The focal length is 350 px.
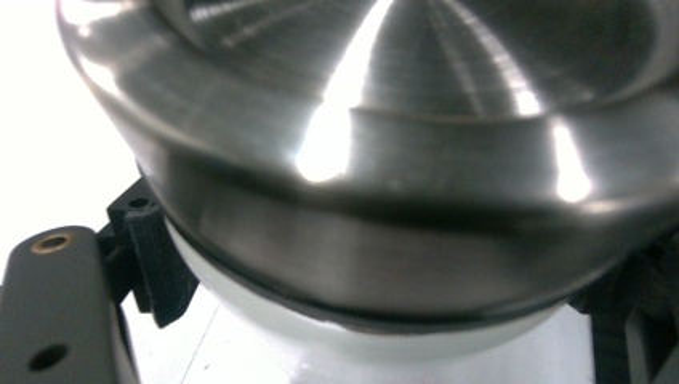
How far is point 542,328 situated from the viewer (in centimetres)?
19.3

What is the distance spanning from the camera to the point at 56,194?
0.725 ft

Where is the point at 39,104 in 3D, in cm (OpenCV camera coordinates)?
(-22.5, -6.6, 25.9)

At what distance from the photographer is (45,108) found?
257 millimetres

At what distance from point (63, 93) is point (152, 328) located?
0.204 meters

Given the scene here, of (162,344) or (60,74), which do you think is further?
(60,74)

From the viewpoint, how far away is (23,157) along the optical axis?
0.234 m

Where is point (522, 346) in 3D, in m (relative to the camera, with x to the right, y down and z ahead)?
(0.100, 0.084, 0.188)

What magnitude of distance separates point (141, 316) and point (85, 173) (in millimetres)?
110

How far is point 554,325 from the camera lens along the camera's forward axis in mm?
195

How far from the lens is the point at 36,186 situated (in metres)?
0.223

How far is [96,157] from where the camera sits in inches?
9.31

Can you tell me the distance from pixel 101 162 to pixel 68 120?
52 mm

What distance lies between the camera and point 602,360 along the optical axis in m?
0.183

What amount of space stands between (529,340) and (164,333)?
197 mm

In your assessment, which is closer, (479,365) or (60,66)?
(479,365)

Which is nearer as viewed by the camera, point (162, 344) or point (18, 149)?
point (162, 344)
